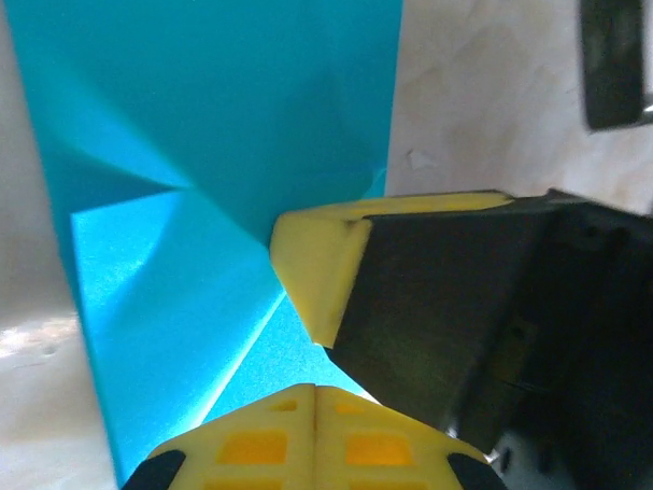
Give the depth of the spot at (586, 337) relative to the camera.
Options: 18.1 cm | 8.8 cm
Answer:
8.8 cm
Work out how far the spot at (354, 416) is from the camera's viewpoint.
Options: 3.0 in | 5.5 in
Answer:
3.0 in
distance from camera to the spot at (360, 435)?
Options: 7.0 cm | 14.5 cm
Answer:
7.0 cm
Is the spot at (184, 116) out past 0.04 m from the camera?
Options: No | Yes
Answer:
Yes
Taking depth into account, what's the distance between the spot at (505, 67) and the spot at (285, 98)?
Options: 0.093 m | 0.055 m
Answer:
0.093 m
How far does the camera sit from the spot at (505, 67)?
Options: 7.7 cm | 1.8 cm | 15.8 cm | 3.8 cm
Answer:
15.8 cm
